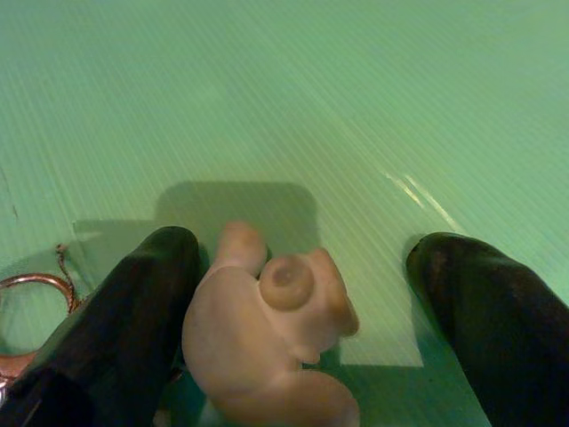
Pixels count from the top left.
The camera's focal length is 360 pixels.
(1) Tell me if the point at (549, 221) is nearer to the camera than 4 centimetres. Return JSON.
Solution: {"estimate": false}
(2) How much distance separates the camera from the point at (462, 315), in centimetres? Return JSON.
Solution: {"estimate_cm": 8.0}
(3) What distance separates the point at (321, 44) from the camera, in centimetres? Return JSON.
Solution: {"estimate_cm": 13.8}
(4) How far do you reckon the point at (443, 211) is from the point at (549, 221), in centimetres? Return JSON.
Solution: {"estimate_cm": 3.3}
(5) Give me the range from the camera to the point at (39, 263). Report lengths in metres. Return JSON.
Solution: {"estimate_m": 0.106}
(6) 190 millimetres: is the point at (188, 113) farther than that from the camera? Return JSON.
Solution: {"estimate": false}
